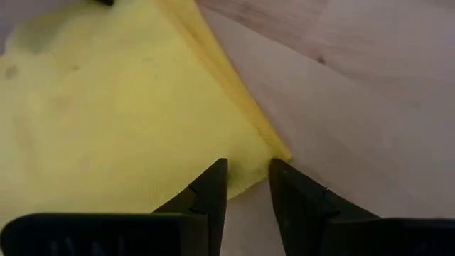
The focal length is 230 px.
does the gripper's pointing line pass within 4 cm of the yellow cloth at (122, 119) No
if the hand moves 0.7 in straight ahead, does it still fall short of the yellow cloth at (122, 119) Yes
